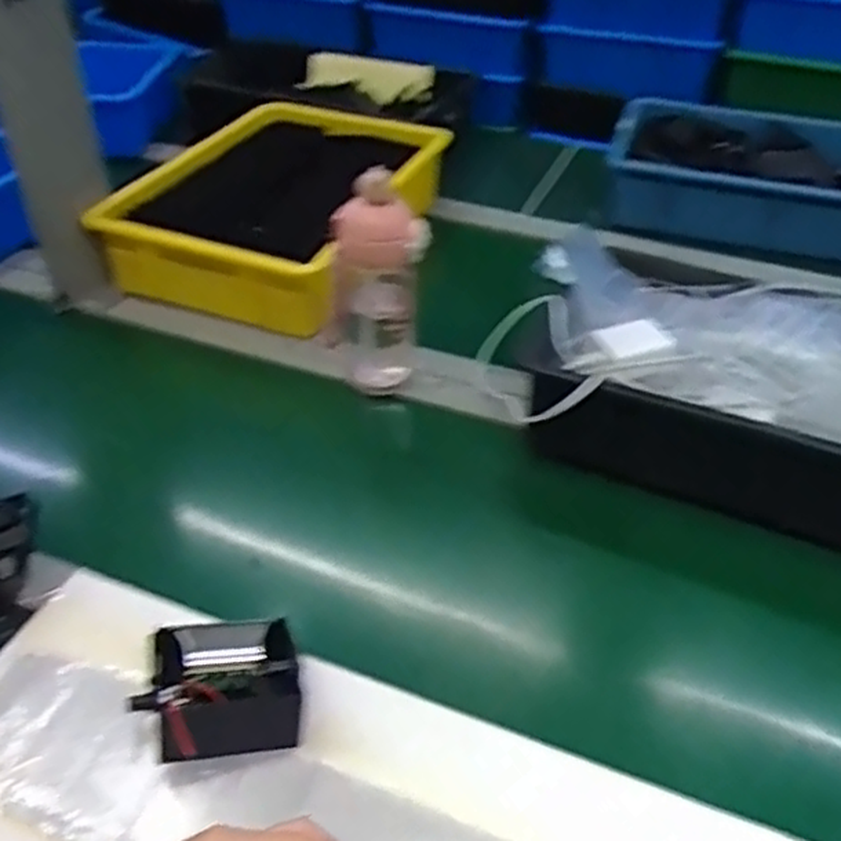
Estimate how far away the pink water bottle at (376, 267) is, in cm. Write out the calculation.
Opposite edges: (382, 165), (370, 394)
True size ~ 21.4 cm
Apparent size = sqrt((382 - 370)**2 + (394 - 165)**2) = 229 px
Focal length ~ 830 px
Distance = focal length * true size / apparent size = 830 * 21.4 / 229 = 77.6 cm
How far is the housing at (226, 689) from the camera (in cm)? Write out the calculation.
Opposite edges: (130, 698), (301, 698)
True size ~ 10.6 cm
Apparent size = 301 - 130 = 171 px
Distance = focal length * true size / apparent size = 830 * 10.6 / 171 = 51.5 cm
